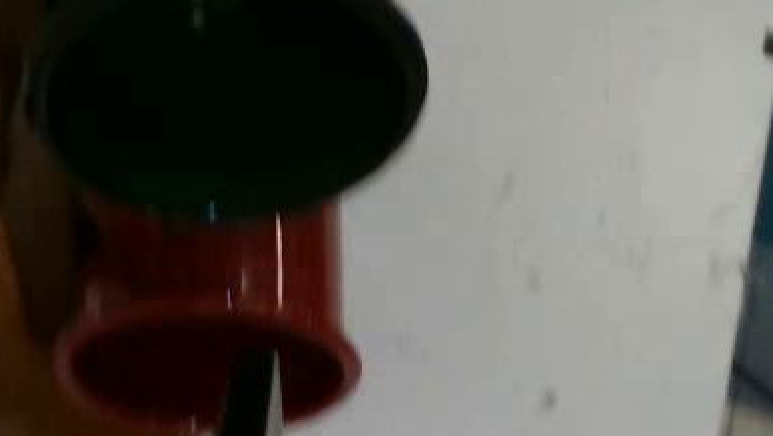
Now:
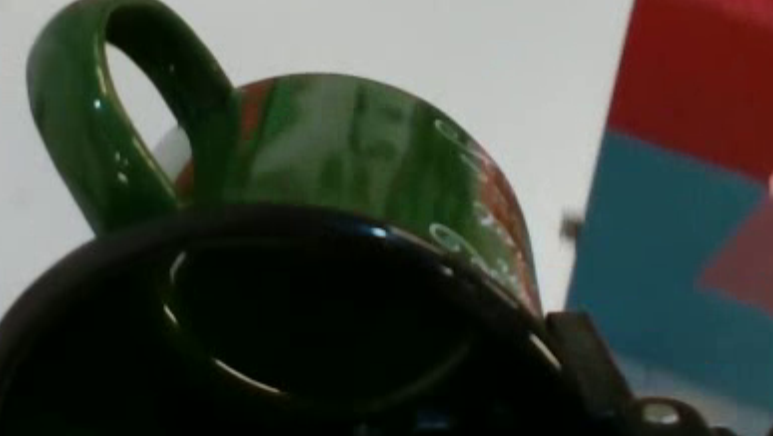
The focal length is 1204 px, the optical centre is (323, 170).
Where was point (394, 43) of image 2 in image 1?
out of view
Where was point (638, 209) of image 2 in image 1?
hidden
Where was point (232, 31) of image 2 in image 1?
out of view
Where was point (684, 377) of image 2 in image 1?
out of view
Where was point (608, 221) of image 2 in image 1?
hidden
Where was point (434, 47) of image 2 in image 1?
out of view
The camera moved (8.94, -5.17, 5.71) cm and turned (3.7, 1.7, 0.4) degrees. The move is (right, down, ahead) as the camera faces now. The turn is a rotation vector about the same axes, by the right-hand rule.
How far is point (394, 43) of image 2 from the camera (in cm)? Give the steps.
In image 1: out of view, so can't triangulate
Estimated depth ≈ 59.3 cm
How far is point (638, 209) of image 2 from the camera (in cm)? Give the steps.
In image 1: hidden, so can't triangulate
Estimated depth ≈ 98.3 cm
